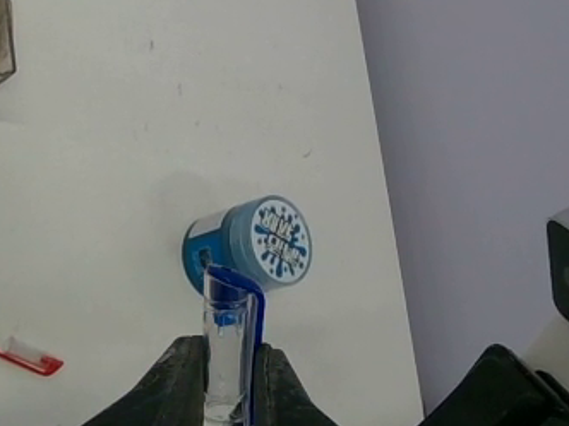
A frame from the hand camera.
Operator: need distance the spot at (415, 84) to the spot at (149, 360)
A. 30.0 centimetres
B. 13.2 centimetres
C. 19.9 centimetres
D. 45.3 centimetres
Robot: D. 45.3 centimetres
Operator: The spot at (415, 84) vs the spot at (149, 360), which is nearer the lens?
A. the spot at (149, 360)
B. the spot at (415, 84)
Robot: A. the spot at (149, 360)
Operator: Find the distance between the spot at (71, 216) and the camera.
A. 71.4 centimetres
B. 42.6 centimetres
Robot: B. 42.6 centimetres
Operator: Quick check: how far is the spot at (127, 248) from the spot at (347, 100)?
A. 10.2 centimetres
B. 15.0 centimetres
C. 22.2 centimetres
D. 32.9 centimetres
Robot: D. 32.9 centimetres
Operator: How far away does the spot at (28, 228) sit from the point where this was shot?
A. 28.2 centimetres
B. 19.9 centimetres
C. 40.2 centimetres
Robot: C. 40.2 centimetres
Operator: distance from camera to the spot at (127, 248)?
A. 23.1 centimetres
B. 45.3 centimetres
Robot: B. 45.3 centimetres
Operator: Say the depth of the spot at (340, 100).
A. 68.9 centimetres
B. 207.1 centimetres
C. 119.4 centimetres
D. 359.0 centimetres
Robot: A. 68.9 centimetres
